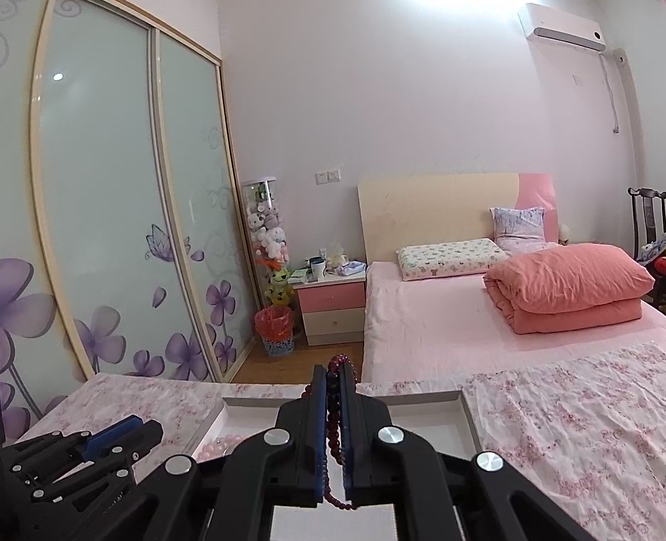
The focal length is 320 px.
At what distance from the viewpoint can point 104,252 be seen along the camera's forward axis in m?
1.041

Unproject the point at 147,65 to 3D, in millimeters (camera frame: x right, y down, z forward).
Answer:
(-998, -1142, 1243)

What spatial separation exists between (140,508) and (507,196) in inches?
94.58

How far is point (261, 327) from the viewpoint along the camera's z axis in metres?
2.044

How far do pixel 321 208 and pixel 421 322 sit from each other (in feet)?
4.152

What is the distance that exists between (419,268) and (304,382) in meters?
0.930

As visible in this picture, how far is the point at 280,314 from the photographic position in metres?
2.142

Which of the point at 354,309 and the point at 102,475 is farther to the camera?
the point at 354,309

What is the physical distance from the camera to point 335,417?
111mm

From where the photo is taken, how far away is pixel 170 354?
1377 mm

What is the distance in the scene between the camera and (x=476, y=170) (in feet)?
6.720

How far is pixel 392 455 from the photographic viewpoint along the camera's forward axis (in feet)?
0.225

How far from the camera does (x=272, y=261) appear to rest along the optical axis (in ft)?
7.270

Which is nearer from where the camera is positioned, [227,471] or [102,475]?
[227,471]

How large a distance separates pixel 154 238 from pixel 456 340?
1.419 m

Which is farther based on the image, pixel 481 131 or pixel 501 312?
pixel 481 131

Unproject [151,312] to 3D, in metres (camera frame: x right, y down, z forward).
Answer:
(-0.839, 0.180, 1.292)

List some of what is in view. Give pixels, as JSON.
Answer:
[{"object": "red bead necklace", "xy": [334, 454]}]
